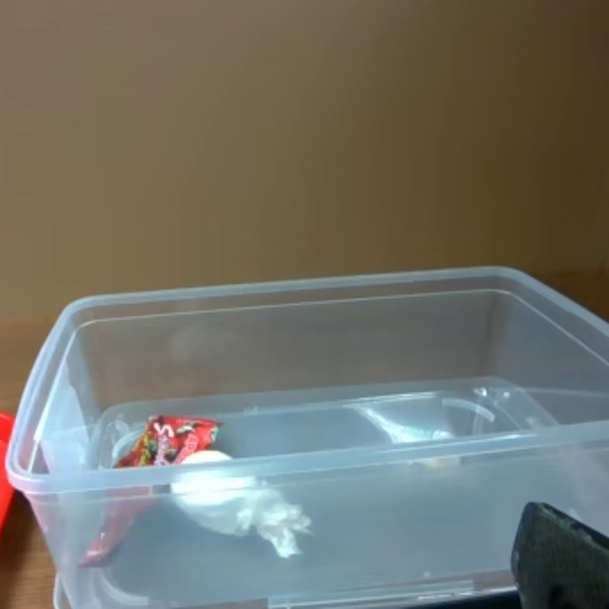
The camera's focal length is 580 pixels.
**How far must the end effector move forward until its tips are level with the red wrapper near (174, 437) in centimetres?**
24.7 cm.

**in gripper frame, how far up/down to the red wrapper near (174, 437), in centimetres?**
Down 16.3 cm.

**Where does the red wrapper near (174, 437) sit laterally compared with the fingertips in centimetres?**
Left 4.4 cm.

